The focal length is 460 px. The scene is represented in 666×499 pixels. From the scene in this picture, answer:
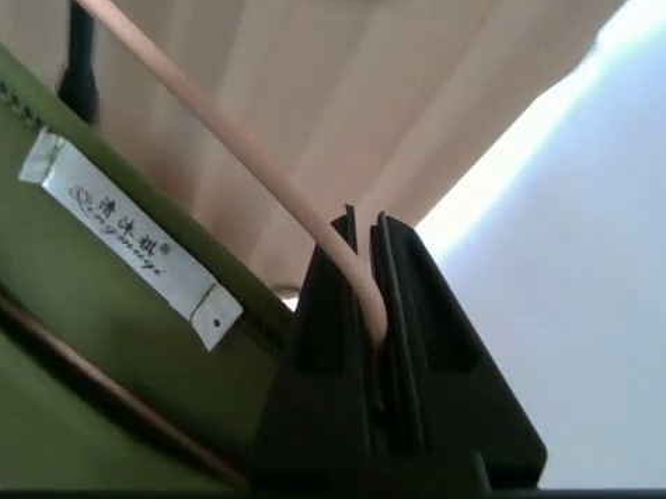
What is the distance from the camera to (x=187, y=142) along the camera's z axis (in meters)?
0.829

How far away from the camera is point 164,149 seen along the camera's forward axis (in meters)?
0.824

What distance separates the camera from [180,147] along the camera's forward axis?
83.3 cm

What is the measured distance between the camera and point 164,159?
0.849m

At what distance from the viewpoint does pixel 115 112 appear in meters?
0.723
